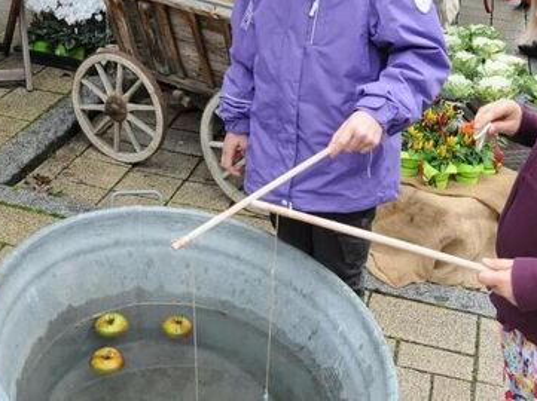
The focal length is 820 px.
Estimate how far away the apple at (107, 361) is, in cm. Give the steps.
Edge pixels: (89, 360), (124, 360)
Real size ≈ 8.1 cm
Apparent size = 124 − 89 = 35 px
Depth = focal length × real size / apparent size = 820 × 8.1 / 35 = 189.8 cm
